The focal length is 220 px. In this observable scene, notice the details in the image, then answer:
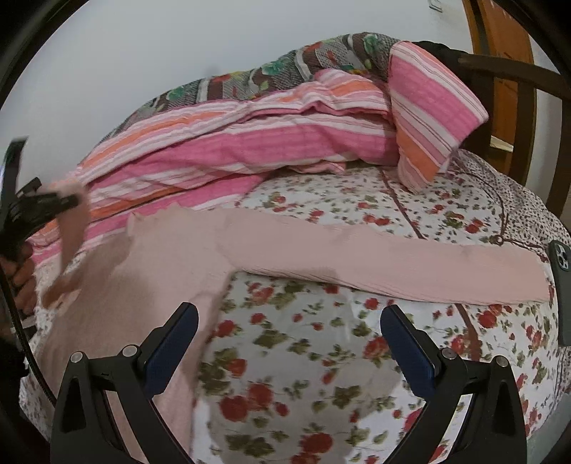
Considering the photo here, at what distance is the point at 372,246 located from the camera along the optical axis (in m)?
0.235

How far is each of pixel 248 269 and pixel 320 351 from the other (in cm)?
12.3

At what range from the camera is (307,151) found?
1.292 feet

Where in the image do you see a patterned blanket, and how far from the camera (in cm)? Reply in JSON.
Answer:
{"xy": [286, 71], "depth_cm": 41.9}

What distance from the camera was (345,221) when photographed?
11.58 inches

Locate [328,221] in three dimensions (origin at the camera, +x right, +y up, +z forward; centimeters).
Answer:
(5.3, 3.0, 30.4)

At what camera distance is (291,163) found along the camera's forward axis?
40.6cm

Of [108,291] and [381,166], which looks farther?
[381,166]

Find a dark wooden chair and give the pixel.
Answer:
[518,71]

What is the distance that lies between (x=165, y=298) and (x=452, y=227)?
37.1cm

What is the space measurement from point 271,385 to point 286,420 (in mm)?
29

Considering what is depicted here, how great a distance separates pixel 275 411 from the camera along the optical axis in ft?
0.385

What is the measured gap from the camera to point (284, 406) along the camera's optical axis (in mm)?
120

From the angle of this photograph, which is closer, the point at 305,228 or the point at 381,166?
the point at 305,228

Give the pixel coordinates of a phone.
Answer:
(562, 286)

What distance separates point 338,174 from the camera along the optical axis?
433mm

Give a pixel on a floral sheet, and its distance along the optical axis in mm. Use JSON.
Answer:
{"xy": [303, 357], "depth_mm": 147}

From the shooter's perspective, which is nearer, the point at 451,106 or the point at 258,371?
the point at 258,371

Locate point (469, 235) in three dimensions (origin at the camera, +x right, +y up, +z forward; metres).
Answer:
(0.233, 0.011, 0.216)

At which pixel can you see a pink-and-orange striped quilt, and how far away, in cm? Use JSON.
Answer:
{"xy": [250, 143], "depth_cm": 38.3}

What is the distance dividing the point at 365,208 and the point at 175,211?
0.338 m

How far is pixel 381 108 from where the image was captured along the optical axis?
0.346 metres
